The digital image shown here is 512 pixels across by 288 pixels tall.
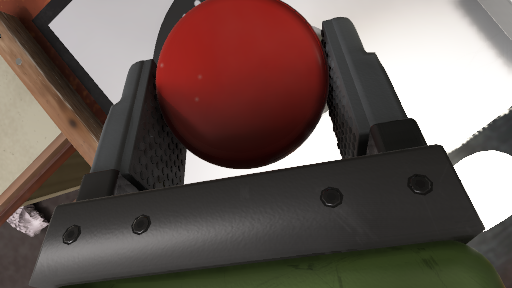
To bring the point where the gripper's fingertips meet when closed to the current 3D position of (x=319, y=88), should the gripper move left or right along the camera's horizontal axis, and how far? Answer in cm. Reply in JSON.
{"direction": "right", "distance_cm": 2.6}

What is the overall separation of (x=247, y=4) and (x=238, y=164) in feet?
0.183

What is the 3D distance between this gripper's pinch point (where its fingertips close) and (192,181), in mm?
234

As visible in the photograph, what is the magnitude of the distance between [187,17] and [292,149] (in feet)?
0.196

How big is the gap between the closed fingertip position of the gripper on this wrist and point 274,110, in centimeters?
3.1

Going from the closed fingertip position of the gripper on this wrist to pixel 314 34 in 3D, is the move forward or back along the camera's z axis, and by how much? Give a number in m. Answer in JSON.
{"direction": "back", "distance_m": 0.026}

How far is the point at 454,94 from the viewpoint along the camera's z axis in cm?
29.8

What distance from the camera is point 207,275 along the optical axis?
60 mm

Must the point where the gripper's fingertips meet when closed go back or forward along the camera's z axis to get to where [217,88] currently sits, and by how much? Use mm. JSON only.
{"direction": "back", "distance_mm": 22}

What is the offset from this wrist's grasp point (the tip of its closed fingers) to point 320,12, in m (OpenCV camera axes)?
(0.071, -0.107, 0.181)

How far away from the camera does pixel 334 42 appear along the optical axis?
100 mm

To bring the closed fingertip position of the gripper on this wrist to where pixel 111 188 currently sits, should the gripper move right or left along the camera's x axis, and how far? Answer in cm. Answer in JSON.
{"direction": "left", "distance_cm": 3.6}

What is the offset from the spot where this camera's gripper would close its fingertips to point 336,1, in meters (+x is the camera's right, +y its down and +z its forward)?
(0.087, -0.117, 0.178)

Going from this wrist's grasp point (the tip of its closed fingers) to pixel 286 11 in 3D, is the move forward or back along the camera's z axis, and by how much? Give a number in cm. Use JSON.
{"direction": "back", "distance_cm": 2.7}

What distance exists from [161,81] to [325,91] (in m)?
0.059

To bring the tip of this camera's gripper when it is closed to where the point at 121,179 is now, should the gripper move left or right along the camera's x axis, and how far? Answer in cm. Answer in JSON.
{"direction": "left", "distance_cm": 3.5}

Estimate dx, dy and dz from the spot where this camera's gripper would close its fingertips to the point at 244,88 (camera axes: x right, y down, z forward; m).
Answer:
(0.000, 0.009, -0.023)

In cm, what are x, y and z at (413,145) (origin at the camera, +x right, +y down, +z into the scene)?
(3.8, 0.0, 7.1)

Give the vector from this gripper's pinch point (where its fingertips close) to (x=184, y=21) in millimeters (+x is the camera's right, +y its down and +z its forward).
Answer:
(-21, -14, -22)

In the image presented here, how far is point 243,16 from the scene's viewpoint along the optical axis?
103 millimetres
